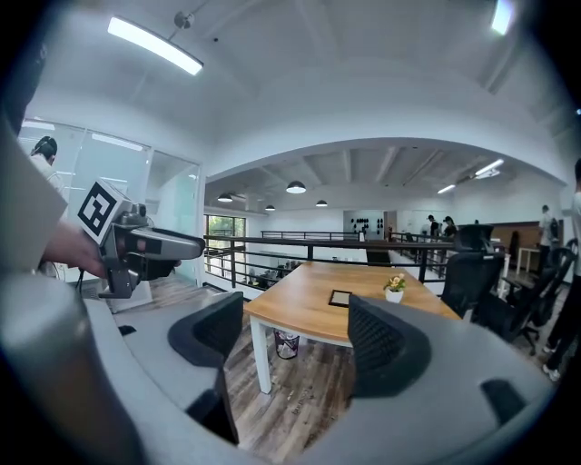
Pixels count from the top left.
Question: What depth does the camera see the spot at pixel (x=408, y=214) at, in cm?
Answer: about 482.4 centimetres

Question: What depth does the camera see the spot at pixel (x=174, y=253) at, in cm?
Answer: about 14.9 centimetres

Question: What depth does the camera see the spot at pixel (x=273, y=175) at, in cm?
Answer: about 459.6 centimetres

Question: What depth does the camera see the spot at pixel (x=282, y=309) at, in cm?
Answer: about 57.3 centimetres

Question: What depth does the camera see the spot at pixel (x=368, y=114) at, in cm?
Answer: about 122.5 centimetres

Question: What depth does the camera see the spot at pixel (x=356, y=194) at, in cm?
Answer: about 554.0 centimetres

